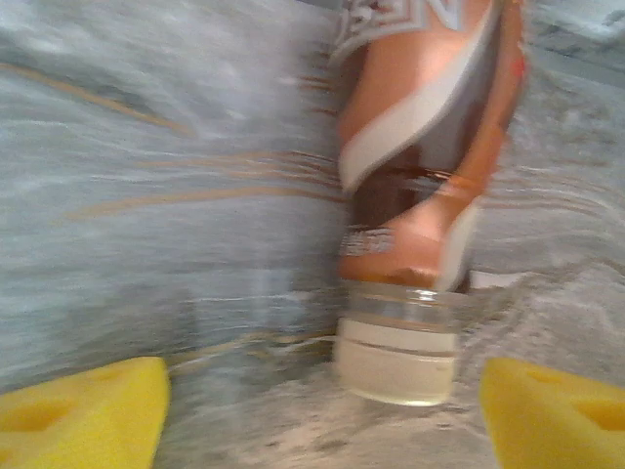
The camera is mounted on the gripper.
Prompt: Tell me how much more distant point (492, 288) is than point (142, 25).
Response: 3.5cm behind.

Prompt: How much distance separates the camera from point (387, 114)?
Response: It's 8.8cm away.

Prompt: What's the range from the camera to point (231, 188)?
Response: I'd say 11.5cm.

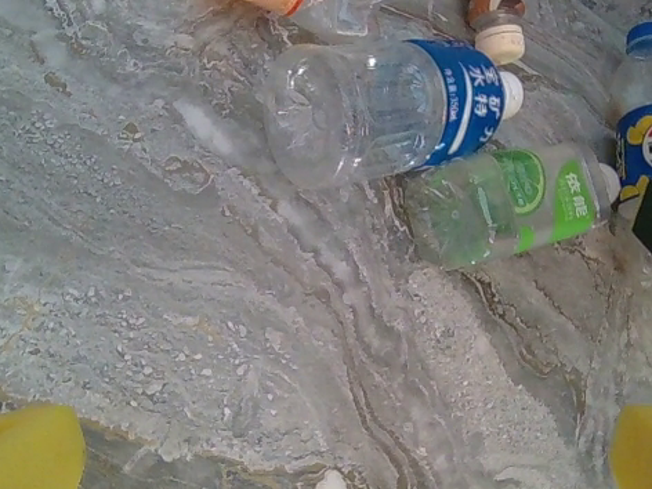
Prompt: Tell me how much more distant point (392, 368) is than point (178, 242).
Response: 4.6cm behind.

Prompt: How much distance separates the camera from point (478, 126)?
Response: It's 28.1cm away.

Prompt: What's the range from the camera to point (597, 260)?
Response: I'd say 40.6cm.

